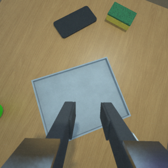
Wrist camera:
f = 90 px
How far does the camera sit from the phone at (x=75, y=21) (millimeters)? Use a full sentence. In camera coordinates, the phone at (x=75, y=21) has a depth of 327 millimeters.
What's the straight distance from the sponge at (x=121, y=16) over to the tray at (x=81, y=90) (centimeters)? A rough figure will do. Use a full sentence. Measured point to point, the sponge at (x=121, y=16) and the tray at (x=81, y=90) are 31 centimeters apart.
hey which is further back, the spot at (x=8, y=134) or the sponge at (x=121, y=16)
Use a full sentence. Between the spot at (x=8, y=134) and the sponge at (x=121, y=16), the object deeper in the scene is the sponge at (x=121, y=16).
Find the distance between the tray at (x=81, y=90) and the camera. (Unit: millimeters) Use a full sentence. The estimated depth of the tray at (x=81, y=90) from the camera is 294 millimeters.
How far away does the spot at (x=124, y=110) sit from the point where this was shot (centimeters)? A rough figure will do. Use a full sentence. In this image, the depth of the spot at (x=124, y=110) is roughly 29 centimeters.
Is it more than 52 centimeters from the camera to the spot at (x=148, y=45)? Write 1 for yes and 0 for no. 0
